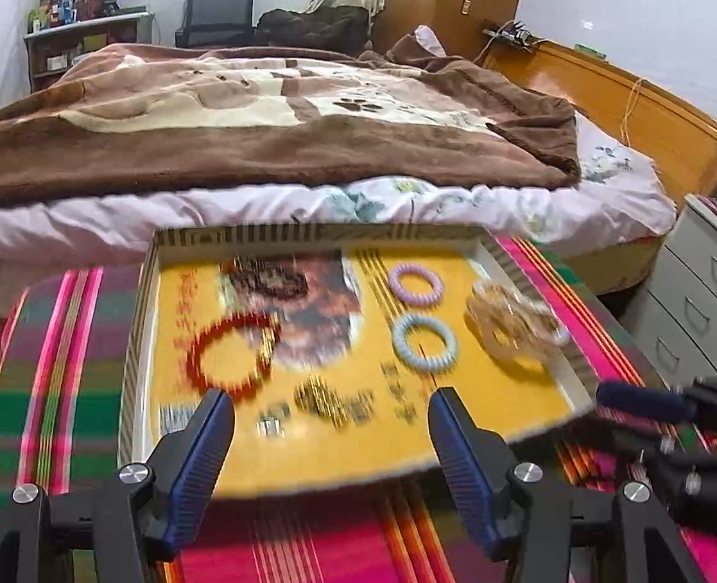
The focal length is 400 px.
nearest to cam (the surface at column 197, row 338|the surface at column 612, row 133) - the surface at column 197, row 338
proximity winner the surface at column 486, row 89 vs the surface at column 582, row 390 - the surface at column 582, row 390
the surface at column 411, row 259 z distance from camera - 0.384 m
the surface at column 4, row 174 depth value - 0.393 m
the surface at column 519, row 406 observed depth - 0.271 m
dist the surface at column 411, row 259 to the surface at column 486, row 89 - 1.336 m
